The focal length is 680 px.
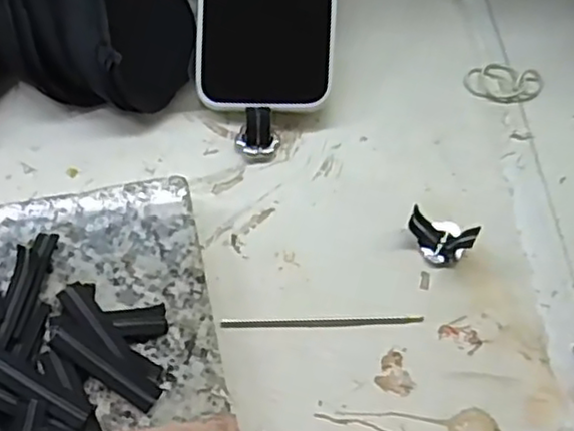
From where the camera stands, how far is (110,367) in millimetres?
310

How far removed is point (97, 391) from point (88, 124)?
170 mm

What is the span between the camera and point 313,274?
0.373 m

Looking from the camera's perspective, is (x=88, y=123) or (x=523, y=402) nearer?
(x=523, y=402)

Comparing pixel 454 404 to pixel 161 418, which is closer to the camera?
pixel 161 418

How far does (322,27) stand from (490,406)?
0.746ft

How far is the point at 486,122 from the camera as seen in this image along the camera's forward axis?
422 mm

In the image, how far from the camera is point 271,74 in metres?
0.406

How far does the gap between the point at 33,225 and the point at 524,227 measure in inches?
10.61

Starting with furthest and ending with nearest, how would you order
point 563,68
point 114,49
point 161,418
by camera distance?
point 563,68, point 114,49, point 161,418

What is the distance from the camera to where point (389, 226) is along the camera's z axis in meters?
0.389

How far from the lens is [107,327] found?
31.9cm

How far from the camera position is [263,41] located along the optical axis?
407mm

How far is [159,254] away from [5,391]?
3.91 inches

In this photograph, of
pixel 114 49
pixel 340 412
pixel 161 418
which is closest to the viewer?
pixel 161 418

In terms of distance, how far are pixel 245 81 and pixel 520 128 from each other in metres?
0.166

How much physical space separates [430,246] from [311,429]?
121 mm

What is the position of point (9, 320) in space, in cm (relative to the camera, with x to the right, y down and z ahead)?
(-13.5, 5.1, 31.8)

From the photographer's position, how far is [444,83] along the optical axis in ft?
1.418

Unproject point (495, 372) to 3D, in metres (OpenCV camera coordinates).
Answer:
(0.106, 0.081, 0.357)

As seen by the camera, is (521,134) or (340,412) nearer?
(340,412)

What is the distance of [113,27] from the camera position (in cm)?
39.2

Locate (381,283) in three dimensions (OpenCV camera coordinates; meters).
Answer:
(0.050, 0.037, 0.374)
